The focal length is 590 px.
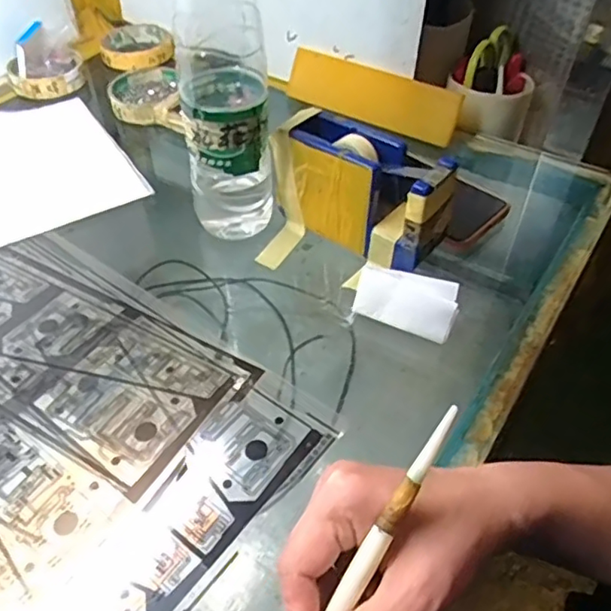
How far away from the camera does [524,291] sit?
2.212 feet

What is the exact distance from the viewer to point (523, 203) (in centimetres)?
60.7

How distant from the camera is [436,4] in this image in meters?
0.656

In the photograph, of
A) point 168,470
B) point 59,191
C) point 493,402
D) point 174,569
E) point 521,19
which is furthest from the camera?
point 521,19

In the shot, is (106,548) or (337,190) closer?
(106,548)

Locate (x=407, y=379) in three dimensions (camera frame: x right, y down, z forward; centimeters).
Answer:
(10.3, 7.5, 60.3)

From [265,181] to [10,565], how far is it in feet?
1.063

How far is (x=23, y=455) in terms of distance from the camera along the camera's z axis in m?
0.340

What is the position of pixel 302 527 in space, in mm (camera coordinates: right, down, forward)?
(-2, 100, 263)

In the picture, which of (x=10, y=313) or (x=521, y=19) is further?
(x=521, y=19)

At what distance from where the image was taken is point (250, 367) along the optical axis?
388mm

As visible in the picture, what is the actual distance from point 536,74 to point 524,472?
1.620 feet

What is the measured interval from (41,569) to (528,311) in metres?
0.349

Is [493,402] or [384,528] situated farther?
[493,402]

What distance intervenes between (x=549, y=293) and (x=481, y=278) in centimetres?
25.9

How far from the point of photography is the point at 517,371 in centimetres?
39.1

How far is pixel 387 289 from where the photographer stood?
402 millimetres

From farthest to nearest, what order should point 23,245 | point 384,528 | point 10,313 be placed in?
point 23,245
point 10,313
point 384,528

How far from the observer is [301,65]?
643 mm

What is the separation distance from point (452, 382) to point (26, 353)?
40.0 centimetres

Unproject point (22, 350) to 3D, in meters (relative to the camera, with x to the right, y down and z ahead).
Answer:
(-0.195, 0.031, 0.396)

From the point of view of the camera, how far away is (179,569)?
0.969 ft

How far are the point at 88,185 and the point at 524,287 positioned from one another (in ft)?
1.560
